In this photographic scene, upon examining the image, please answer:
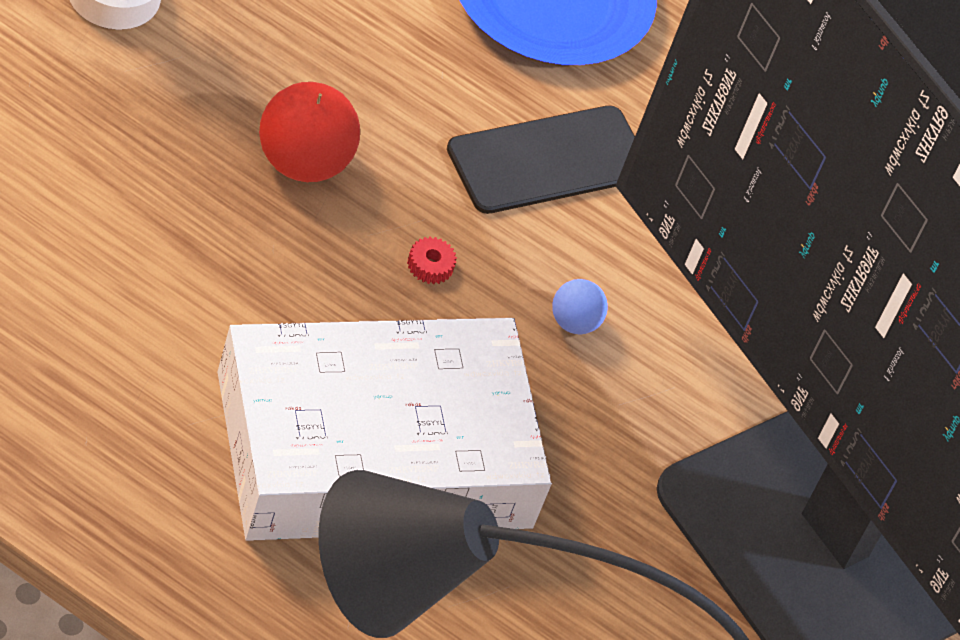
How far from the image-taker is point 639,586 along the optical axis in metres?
2.663

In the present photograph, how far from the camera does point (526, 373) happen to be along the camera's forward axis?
2677mm

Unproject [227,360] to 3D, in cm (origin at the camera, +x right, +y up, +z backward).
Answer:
(-18.7, -3.0, -265.7)

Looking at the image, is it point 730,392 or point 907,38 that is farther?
point 730,392

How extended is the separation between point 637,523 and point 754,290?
20.0 centimetres

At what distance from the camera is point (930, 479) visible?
2.542 meters

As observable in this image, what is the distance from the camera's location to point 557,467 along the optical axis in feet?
8.891

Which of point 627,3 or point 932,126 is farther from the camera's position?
point 627,3

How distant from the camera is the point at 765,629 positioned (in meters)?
2.652

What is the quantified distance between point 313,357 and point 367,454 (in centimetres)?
9.1

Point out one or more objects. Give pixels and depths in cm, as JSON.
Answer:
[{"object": "phone", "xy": [542, 158], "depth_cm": 287.3}, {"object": "box", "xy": [379, 416], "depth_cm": 262.5}]

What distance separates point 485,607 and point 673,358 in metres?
0.289

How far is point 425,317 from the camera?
2766mm

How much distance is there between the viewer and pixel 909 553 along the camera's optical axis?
259.8cm

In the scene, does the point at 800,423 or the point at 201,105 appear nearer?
the point at 800,423

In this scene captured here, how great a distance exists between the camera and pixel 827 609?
267.4cm

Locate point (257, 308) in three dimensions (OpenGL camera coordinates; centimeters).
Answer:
(-17.0, 0.9, -273.7)

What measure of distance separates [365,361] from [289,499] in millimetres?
135
